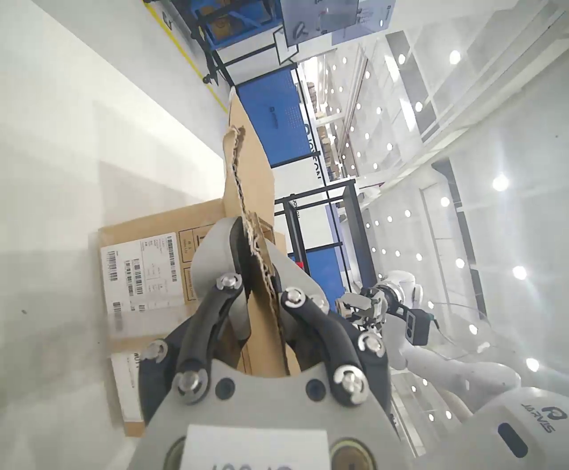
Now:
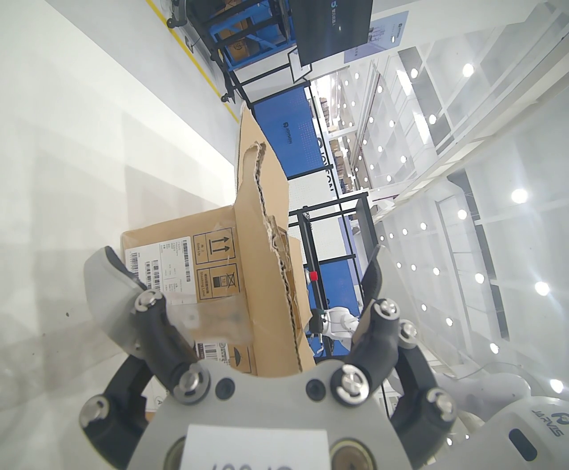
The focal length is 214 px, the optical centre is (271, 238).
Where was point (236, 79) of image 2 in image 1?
[219, 59]
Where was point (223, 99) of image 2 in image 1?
[205, 80]
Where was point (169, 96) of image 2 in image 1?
[145, 76]
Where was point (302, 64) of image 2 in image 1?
[288, 44]
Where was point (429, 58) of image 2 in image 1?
[416, 44]
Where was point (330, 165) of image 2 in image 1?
[317, 152]
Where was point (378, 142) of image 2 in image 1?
[365, 129]
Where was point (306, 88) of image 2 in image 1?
[292, 71]
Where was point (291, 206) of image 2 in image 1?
[277, 194]
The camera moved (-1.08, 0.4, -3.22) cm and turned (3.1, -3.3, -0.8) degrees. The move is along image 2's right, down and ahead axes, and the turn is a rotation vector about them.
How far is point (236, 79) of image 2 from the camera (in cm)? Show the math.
In image 1: (219, 59)
Lens distortion: too large to triangulate
Depth by eye ≈ 307.7 cm
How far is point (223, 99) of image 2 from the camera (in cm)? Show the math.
In image 1: (205, 80)
Lens distortion: too large to triangulate
Depth by eye ≈ 259.3 cm
